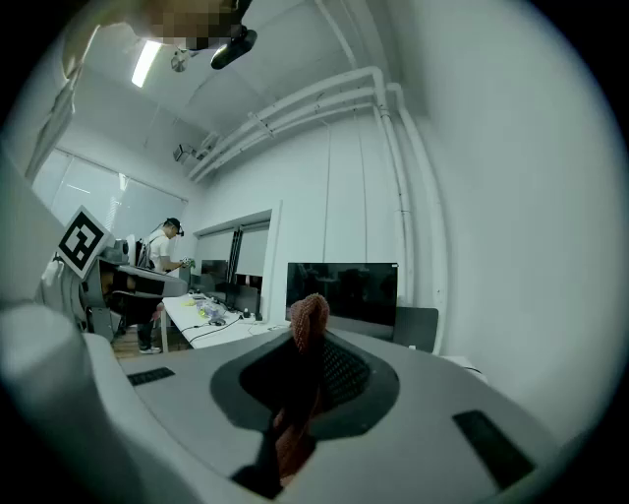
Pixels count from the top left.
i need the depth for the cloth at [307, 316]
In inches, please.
approx. 3 inches
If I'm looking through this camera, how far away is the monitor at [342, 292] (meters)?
approx. 0.71 meters
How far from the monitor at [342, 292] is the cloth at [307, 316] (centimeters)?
approx. 67 centimeters
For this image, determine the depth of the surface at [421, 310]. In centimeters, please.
approx. 60 centimeters
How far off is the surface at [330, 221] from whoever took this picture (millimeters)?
approx. 1103 millimeters
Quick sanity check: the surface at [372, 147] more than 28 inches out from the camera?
yes
